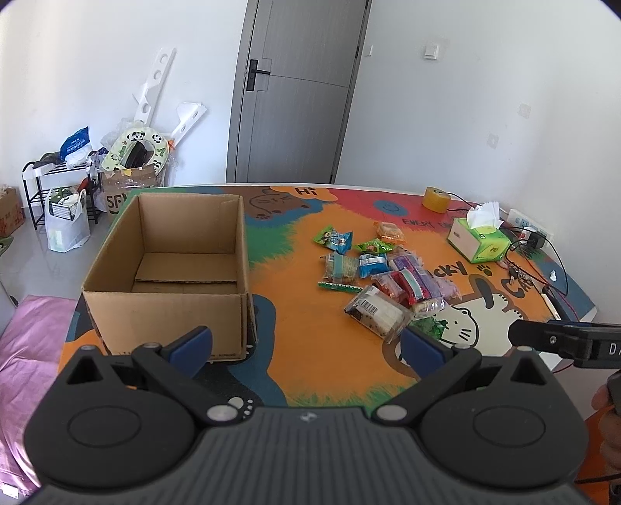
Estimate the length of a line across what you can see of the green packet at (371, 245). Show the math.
Actual span ≈ 6.5 cm
Edge pixels: (357, 244), (393, 248)
Apparent span = √((393 - 357)² + (248 - 244)²) = 36 px
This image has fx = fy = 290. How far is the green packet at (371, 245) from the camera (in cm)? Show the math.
Depth = focal length · actual span / apparent span = 290 · 6.5 / 36 = 52.4 cm
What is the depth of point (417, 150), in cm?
135.0
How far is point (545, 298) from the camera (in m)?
0.483
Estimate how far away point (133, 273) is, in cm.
33.2
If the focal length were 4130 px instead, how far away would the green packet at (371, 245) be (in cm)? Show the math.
Depth = focal length · actual span / apparent span = 4130 · 6.5 / 36 = 745.7 cm
